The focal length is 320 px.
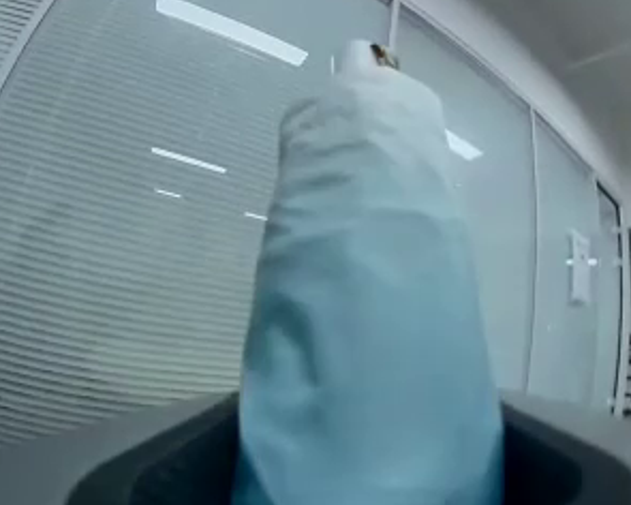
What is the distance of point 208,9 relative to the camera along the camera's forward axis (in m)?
0.831

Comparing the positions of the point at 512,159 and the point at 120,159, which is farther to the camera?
the point at 512,159

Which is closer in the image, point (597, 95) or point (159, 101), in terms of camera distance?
point (159, 101)

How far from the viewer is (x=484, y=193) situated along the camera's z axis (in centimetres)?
131.7

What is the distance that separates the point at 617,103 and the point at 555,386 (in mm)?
3084

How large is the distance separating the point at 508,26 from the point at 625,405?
11.994 ft

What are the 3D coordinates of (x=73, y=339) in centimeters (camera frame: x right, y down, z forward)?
(-56.7, 20.6, 66.5)

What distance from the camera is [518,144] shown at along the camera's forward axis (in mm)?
1517

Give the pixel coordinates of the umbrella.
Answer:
(364, 394)

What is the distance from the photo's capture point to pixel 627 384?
2.359 meters

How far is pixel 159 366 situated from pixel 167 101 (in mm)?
680

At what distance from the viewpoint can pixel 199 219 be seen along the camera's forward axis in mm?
812

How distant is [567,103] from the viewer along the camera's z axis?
1.975 m

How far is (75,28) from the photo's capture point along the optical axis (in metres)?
0.667

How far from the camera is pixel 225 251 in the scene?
0.835 metres

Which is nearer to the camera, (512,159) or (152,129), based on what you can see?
(152,129)

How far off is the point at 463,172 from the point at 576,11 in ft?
7.094

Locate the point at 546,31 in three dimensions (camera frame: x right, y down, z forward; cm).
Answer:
(191.4, -187.1, 195.8)
